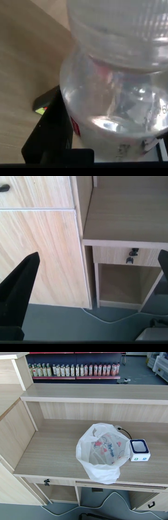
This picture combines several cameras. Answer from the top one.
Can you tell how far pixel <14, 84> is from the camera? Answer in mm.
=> 354 mm
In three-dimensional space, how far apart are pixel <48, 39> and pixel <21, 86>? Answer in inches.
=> 7.5 in
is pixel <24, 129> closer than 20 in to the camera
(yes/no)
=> yes
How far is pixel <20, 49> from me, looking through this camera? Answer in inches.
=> 15.7 in
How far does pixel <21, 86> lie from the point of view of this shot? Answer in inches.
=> 14.4 in
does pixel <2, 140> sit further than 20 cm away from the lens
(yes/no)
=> yes
